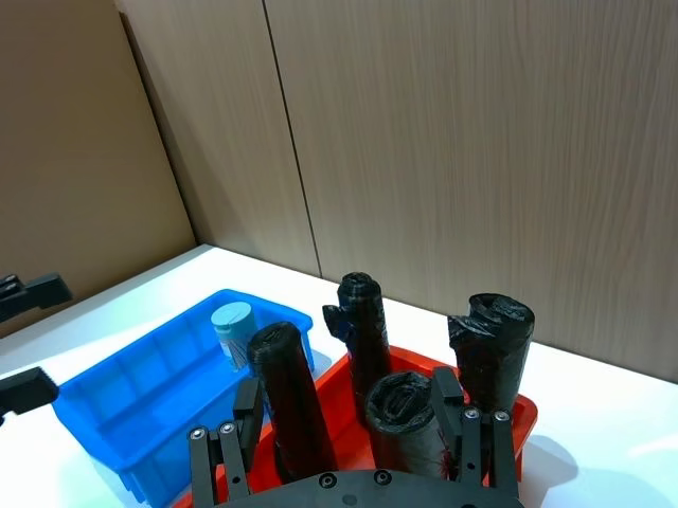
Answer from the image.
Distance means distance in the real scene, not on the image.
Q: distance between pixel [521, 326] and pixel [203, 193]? roughly 0.730 meters
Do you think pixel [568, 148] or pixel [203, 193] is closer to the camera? Pixel [568, 148] is closer.
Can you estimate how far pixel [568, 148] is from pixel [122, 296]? Approximately 0.767 meters.
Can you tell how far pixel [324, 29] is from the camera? Depth: 0.504 meters.
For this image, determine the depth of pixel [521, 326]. Roughly 0.272 meters from the viewpoint.
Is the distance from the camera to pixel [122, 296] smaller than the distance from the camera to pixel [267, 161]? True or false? false
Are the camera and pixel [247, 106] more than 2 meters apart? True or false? false
